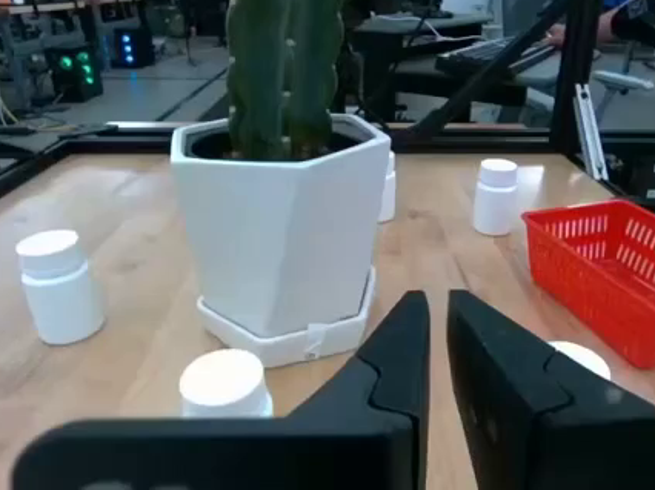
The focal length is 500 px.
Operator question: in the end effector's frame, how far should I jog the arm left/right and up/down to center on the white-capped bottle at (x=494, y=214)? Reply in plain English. Aligning the claw with the white-capped bottle at (x=494, y=214) in the tool frame takes 96 mm to the right and 111 mm down.
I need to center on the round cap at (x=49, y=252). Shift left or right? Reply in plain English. Relative to the end effector, the round cap at (x=49, y=252) falls on the left.
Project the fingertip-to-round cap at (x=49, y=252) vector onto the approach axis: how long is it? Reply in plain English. Projected onto the approach axis, the distance from the fingertips to the round cap at (x=49, y=252) comes to 191 mm.
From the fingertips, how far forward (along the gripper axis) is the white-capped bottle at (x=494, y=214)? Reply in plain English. The forward distance from the fingertips along the gripper's pointing direction to the white-capped bottle at (x=494, y=214) is 374 mm.
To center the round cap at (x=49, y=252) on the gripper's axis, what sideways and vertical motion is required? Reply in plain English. The in-plane displacement from the gripper axis to the round cap at (x=49, y=252) amounts to 226 mm to the left and 73 mm down.
